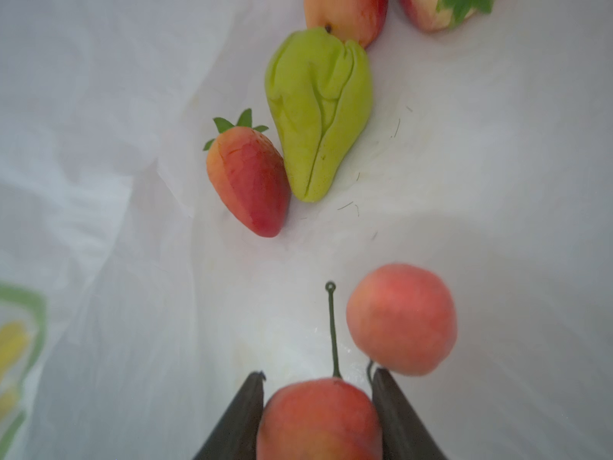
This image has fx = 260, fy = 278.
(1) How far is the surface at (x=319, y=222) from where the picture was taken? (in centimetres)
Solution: 17.6 cm.
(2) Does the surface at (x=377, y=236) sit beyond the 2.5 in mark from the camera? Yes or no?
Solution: yes
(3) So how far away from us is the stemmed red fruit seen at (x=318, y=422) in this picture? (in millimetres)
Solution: It's about 75 mm away.
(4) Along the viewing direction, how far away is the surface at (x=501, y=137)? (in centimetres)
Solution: Depth: 13.4 cm.
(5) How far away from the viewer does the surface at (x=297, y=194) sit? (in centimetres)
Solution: Looks like 16.7 cm.
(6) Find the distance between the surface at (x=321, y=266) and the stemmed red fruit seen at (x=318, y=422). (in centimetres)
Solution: I get 9.7 cm.
